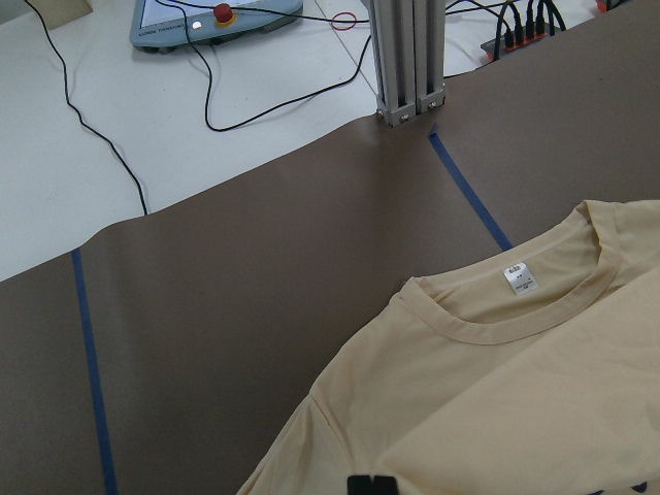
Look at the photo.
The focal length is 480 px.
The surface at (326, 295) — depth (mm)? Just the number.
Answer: 443
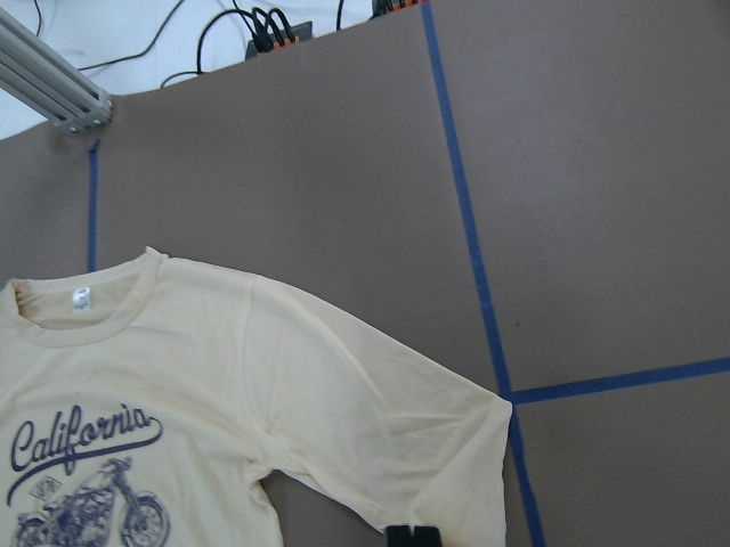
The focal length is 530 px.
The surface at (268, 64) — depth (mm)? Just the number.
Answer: 581
